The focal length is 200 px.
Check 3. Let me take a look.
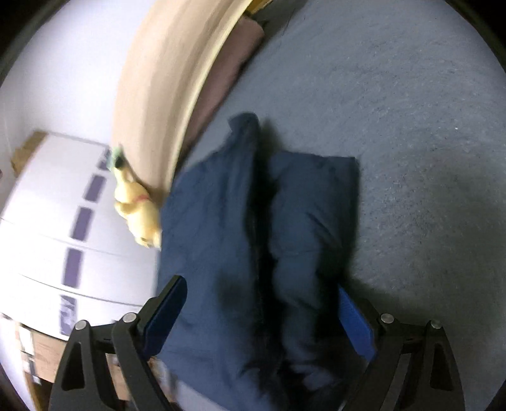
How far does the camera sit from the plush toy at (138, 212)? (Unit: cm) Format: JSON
{"answer_cm": 65.9}
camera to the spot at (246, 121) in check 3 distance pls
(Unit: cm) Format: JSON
{"answer_cm": 21.1}
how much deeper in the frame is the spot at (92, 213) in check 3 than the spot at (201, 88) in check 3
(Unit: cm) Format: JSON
{"answer_cm": 79.6}
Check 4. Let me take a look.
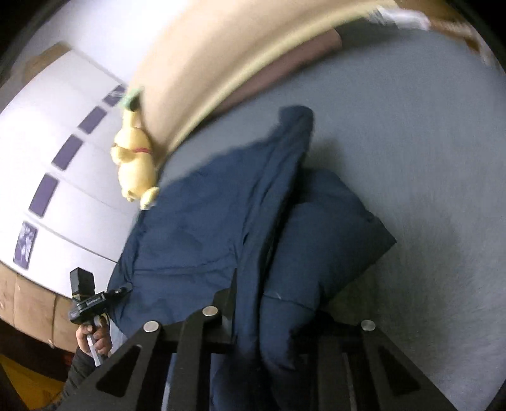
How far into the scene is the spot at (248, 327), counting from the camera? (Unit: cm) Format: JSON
{"answer_cm": 7.6}
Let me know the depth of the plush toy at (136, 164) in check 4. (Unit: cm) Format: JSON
{"answer_cm": 54.7}
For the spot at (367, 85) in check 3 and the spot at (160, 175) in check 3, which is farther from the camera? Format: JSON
{"answer": "spot at (160, 175) in check 3"}
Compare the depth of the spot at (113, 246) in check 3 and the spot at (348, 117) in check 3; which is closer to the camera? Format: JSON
{"answer": "spot at (348, 117) in check 3"}
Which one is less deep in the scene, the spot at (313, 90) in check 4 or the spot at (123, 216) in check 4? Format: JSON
{"answer": "spot at (313, 90) in check 4"}
